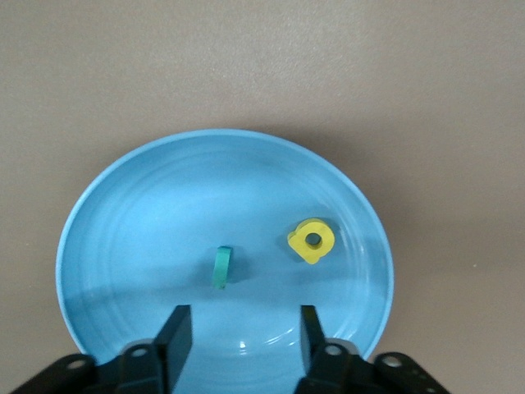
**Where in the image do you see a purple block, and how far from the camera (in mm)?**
not found

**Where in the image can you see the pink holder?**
no pink holder in view

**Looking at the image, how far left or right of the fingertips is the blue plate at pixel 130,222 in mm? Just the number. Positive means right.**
-71

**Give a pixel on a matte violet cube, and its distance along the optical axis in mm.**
not in view

